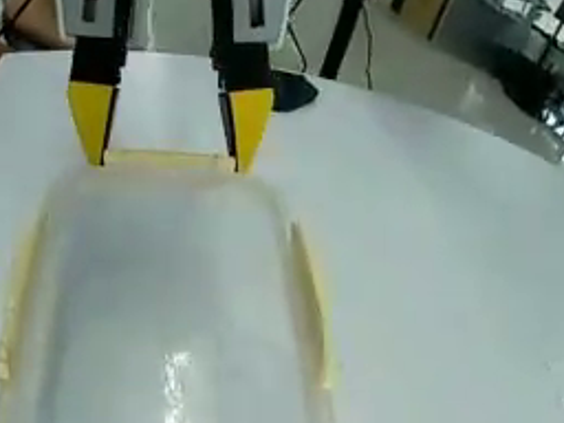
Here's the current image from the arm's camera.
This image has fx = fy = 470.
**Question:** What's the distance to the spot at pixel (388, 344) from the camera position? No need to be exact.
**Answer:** 13 inches

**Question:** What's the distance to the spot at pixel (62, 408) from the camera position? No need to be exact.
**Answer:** 6 inches

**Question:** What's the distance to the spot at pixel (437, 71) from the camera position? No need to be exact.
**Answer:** 138 inches

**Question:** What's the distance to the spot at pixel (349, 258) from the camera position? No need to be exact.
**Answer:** 15 inches

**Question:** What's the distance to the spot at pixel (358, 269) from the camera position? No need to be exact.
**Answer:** 15 inches

